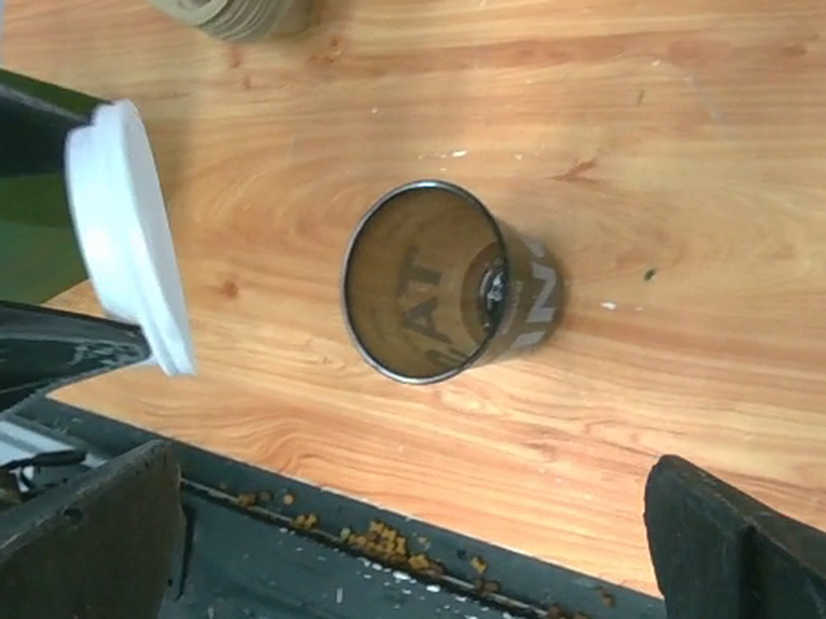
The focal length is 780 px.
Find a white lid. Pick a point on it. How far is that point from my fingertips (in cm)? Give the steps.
Where the fingertips would meet: at (410, 462), depth ≈ 14.9 cm
White lid: at (120, 219), depth ≈ 21.3 cm
Ahead = object depth - fingertip depth = 21.3 - 14.9 = 6.4 cm
Right of the fingertips ≈ -8.2 cm
Down from the fingertips ≈ -5.9 cm
Distance = √(ahead² + right² + down²) = √(6.4² + (-8.2)² + (-5.9)²) = 12.0 cm
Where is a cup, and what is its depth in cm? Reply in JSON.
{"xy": [451, 283], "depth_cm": 41.9}
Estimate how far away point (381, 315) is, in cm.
37.7
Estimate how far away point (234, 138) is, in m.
0.54
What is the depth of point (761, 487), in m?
0.35
